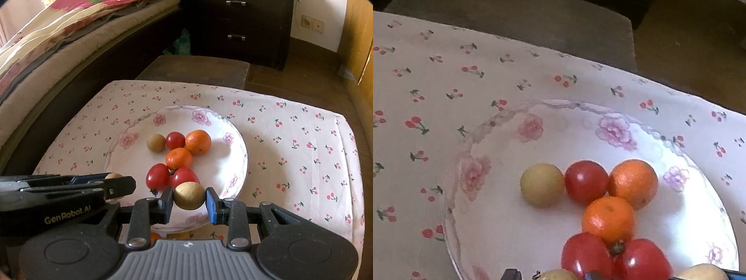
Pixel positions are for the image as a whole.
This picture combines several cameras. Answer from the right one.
I'm curious how wide the red tomato seen at (585,181) is. I need it in millimeters. A rough figure will do. Tell me briefly.
Answer:
I'd estimate 28mm.
From the orange seen at (633,183), how far is the flowered plate seen at (474,171), in millimeters? A rough figure will do. Tell me briefly.
Answer:
Approximately 98mm.
